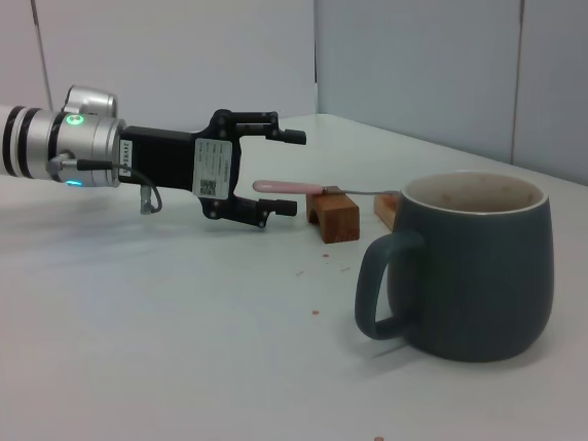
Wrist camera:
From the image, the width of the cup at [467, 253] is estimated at 103 mm.
